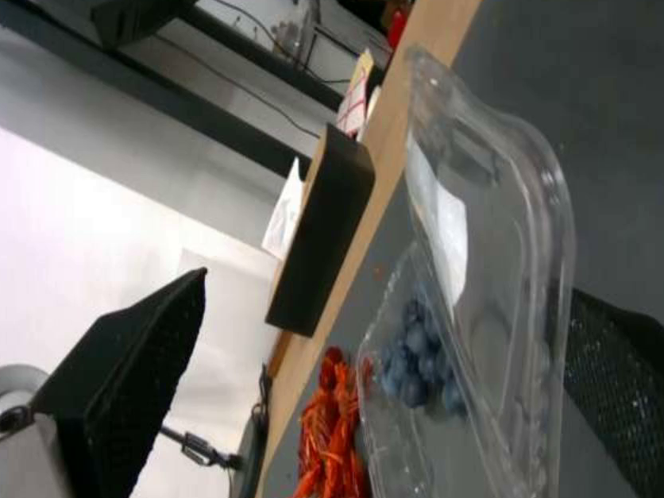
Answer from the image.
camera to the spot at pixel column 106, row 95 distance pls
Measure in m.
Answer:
Depth: 0.754 m.
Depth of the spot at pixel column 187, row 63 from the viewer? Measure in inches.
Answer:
Close to 36.2 in.
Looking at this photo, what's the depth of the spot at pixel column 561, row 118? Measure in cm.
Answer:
I'd estimate 22.8 cm.
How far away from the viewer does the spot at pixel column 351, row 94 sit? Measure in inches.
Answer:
Roughly 45.8 in.
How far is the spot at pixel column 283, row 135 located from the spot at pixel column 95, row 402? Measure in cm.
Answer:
Somewhere around 83.4 cm.
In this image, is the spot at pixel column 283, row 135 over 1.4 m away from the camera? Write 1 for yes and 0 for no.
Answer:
0
